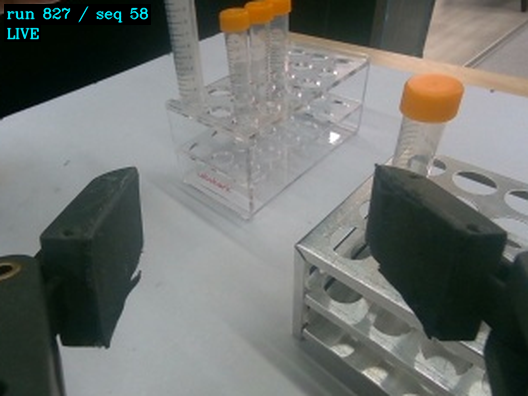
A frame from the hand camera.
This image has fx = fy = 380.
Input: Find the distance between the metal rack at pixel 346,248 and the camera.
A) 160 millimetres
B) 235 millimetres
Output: A
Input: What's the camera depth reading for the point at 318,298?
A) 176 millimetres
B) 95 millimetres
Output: A
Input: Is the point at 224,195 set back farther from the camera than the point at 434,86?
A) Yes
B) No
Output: A
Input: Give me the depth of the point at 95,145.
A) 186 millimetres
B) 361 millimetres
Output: B
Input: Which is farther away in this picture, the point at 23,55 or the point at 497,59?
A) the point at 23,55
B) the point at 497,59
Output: B
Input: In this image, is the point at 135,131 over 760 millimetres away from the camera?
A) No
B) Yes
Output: A
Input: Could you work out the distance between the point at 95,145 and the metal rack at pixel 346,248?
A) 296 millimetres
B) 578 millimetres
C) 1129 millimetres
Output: A
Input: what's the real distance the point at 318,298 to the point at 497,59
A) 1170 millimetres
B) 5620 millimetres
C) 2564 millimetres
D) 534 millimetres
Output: C
